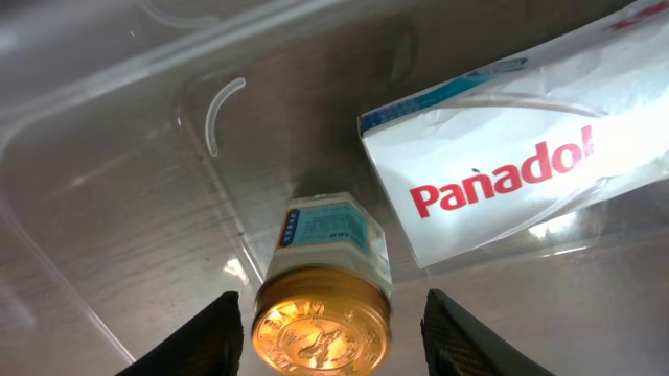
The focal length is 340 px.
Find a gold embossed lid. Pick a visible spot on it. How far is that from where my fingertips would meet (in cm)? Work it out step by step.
Where the fingertips would meet: at (332, 309), depth ≈ 9.5 cm
Gold embossed lid: at (321, 328), depth ≈ 7.9 cm
Ahead = object depth - fingertip depth = 7.9 - 9.5 = -1.6 cm
Right of the fingertips ≈ -0.2 cm
Down from the fingertips ≈ -0.1 cm
Distance = √(ahead² + right² + down²) = √((-1.6)² + (-0.2)² + (-0.1)²) = 1.6 cm
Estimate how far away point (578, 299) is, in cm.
15.7
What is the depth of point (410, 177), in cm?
9.6
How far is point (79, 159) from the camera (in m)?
0.14
